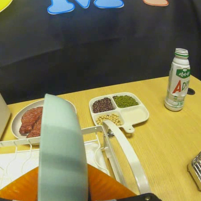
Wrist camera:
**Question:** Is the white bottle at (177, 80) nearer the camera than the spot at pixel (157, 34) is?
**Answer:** Yep.

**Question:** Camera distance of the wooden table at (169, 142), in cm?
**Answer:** 31.2cm.

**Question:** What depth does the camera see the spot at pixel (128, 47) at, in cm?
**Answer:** 65.8cm.

